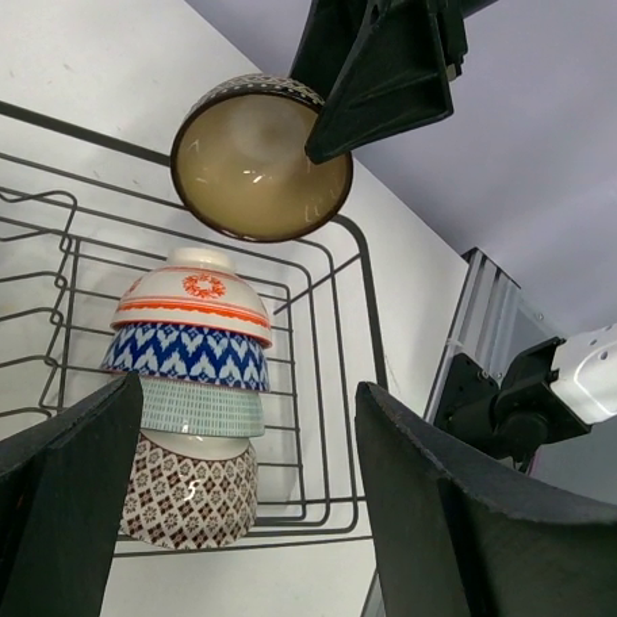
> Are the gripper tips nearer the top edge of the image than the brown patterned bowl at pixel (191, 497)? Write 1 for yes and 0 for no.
1.
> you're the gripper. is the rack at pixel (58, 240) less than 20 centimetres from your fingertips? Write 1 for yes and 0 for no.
0
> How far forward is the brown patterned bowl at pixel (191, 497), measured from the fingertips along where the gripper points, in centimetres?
I'd say 3.3 centimetres.
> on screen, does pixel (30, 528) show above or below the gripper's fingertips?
Pixel (30, 528) appears below the gripper's fingertips in the frame.
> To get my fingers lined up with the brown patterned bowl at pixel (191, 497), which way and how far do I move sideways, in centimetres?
Estimate: 3.7 centimetres to the left.
